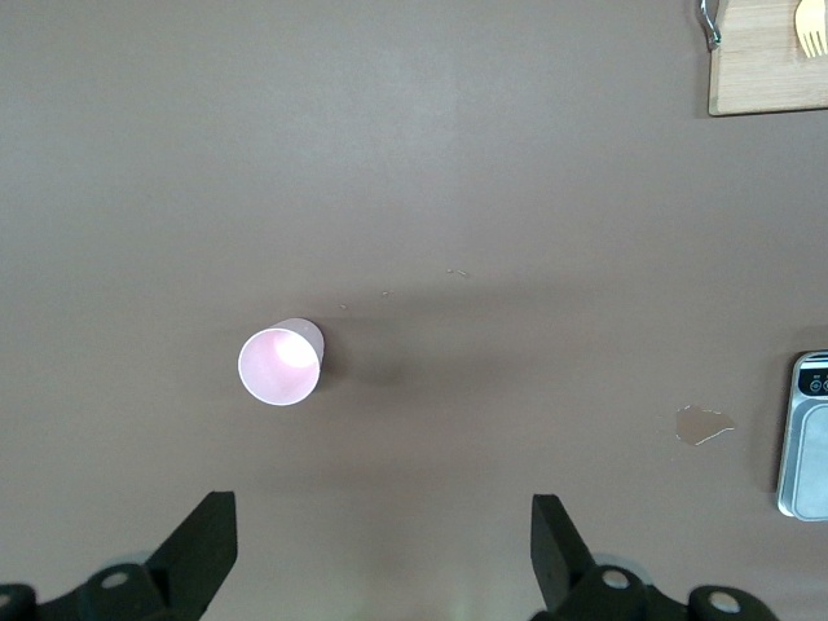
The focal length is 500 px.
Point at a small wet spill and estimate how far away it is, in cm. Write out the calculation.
Location: (696, 426)
Opposite edges: (677, 426), (735, 426)
Size in pixels = 735 - 677 = 58 px
Physical size ≈ 6.9 cm
Depth = focal length · physical size / size in pixels = 500 · 6.9 / 58 = 59.5 cm
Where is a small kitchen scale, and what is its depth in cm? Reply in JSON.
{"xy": [804, 471], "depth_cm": 55.8}
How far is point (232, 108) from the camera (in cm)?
48.9
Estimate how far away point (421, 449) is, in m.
0.582
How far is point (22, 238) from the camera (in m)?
0.518
